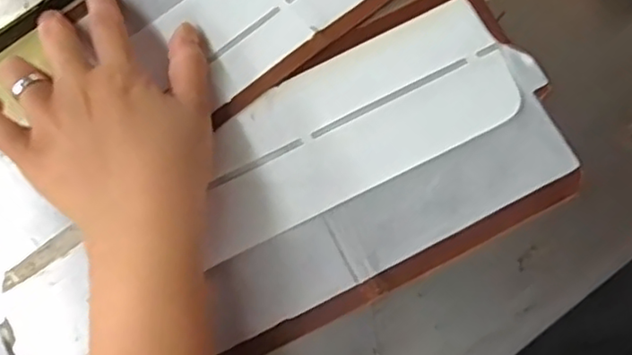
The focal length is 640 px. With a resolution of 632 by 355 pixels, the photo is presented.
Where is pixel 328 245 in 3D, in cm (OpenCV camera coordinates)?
(0.6, 3.2, 31.5)

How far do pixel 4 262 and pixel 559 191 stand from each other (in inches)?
11.00

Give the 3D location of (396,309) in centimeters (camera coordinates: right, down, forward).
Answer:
(3.8, 6.2, 31.1)

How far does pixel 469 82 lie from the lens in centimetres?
32.8

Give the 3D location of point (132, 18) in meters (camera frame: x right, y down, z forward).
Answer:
(-0.101, -0.087, 0.338)

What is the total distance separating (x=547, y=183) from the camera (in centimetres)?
31.9

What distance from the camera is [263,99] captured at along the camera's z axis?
327 mm

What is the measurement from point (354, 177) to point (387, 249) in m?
0.04

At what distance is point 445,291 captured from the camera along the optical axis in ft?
1.02

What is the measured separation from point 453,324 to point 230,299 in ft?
0.35

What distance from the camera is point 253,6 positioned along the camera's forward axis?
0.34 metres

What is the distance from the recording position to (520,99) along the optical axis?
0.33m

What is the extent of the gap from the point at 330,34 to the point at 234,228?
0.11 metres

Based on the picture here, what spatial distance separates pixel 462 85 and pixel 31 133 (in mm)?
212

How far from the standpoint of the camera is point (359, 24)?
0.33m

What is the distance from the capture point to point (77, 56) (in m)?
0.30

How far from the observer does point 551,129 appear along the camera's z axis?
1.058 feet
